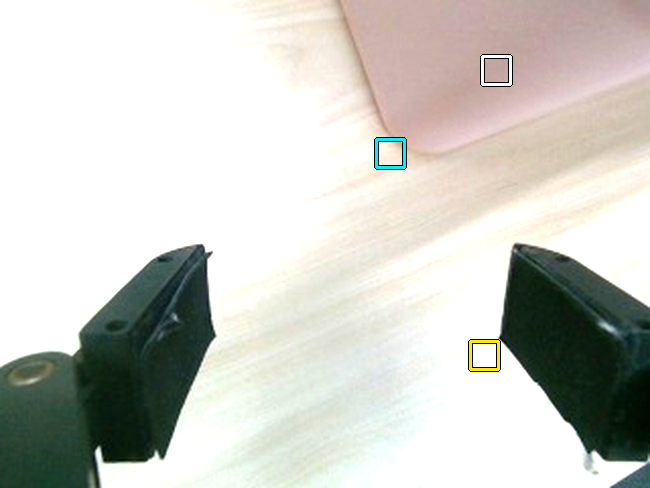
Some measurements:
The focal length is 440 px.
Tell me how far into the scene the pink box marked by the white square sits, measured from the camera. 4.9 inches
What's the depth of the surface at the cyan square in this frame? 7.8 inches
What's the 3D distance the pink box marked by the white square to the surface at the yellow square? 5.4 inches
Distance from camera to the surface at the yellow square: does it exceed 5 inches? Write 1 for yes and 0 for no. 1
